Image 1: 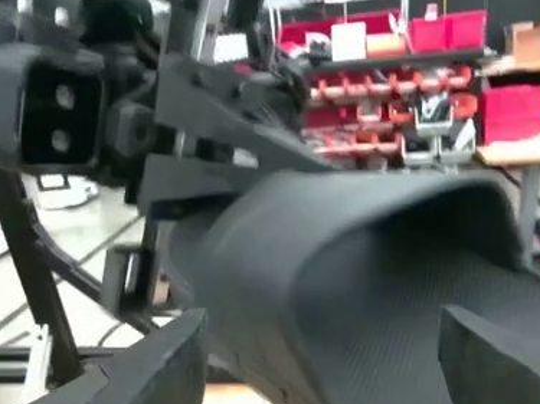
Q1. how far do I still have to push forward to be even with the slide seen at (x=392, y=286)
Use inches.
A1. 2.1

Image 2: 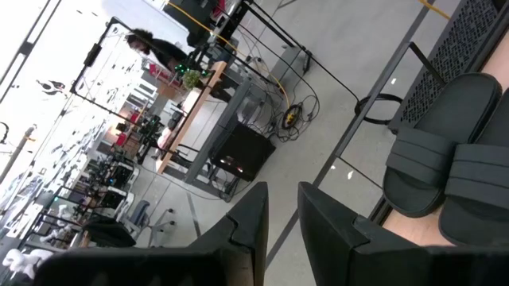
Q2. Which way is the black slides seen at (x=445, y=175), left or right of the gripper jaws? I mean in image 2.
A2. right

